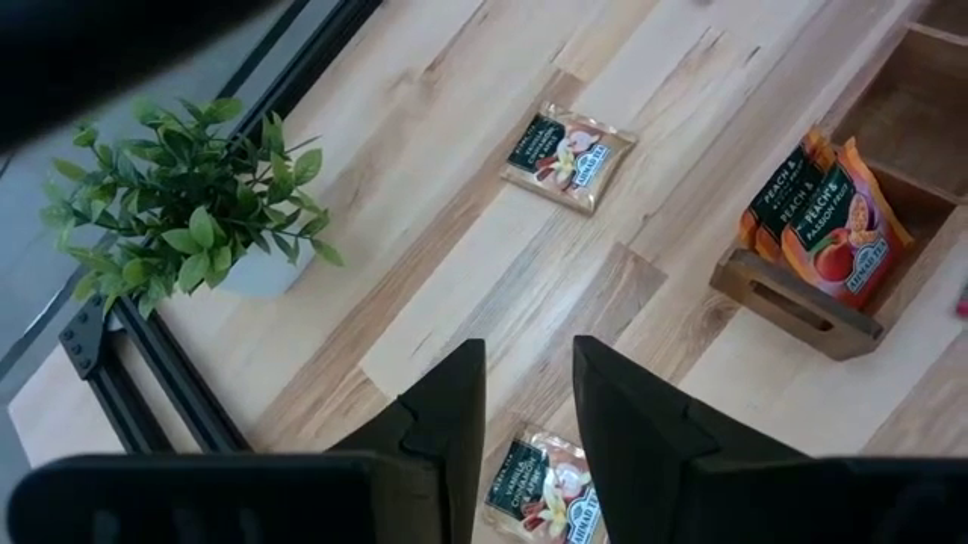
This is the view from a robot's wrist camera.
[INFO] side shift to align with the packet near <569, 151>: 4.6 cm to the right
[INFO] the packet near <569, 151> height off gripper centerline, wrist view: 2.1 cm up
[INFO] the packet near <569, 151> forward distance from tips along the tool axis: 25.5 cm
